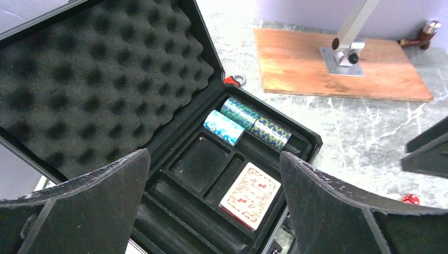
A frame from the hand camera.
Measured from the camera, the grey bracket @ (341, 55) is 22.2 in away.
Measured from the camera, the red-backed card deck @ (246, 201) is 14.1 in away.
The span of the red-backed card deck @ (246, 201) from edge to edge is 2.6 in.
